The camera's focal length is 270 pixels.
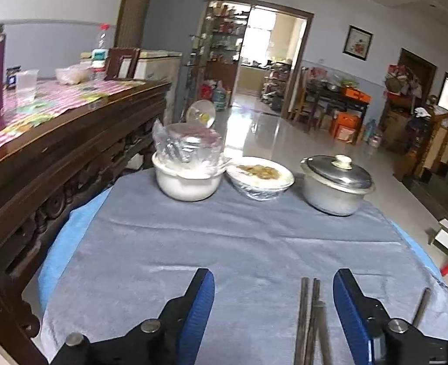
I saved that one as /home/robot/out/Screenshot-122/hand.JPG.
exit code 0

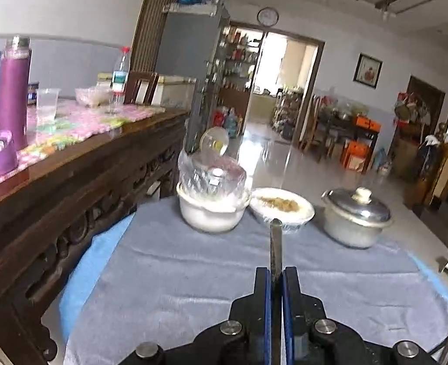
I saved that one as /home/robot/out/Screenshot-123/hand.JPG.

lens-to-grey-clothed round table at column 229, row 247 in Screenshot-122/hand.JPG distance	50.9cm.
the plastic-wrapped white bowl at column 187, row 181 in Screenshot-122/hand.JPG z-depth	59.3cm.
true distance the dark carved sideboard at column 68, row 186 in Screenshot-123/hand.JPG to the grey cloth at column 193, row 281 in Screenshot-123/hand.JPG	28.1cm.
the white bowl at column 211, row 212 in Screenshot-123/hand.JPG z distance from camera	58.9cm.
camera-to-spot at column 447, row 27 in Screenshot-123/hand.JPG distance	265.9cm.
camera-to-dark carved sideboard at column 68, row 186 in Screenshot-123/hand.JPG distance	39.4cm.
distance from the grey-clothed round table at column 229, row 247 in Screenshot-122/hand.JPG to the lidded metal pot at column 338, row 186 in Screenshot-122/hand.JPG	31.7cm.
